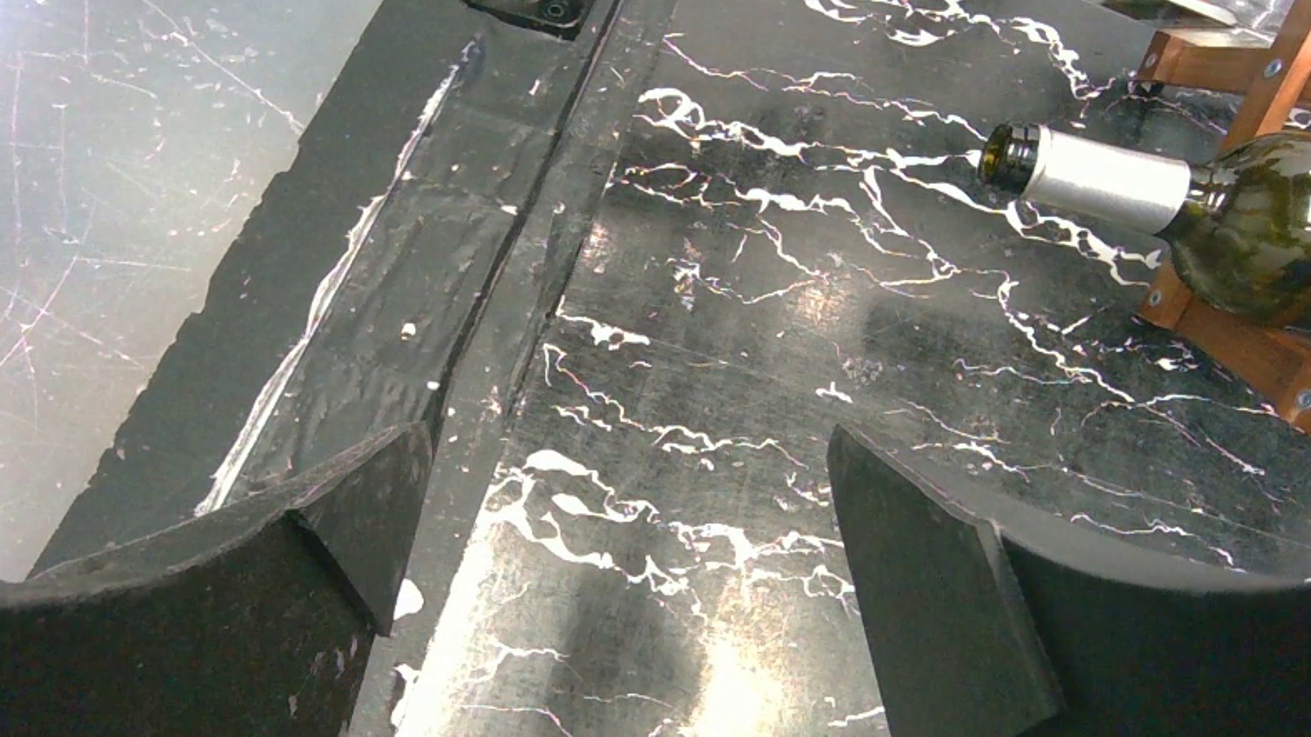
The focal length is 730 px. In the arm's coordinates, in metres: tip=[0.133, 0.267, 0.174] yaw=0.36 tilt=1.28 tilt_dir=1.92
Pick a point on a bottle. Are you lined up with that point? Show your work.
Bottle: at (1241, 212)
Spot straight below the gripper: (601, 547)
Error right in the picture ≈ 0.231 m
Error up in the picture ≈ 0.106 m
Picture right, in the arm's axes = (cos(yaw), sin(yaw)) = (cos(0.36), sin(0.36)) = (0.936, 0.352)
Picture up, in the arm's axes = (-sin(yaw), cos(yaw)) = (-0.352, 0.936)
Move = error right · picture right + error up · picture up = 0.231 · (0.936, 0.352) + 0.106 · (-0.352, 0.936) = (0.179, 0.181) m
Goal = tip + move = (0.133, 0.267) + (0.179, 0.181) = (0.312, 0.448) m
Distance to move = √(0.179² + 0.181²) = 0.255 m
Lined up (within 0.02 m)? 0.255 ≥ 0.02, so no
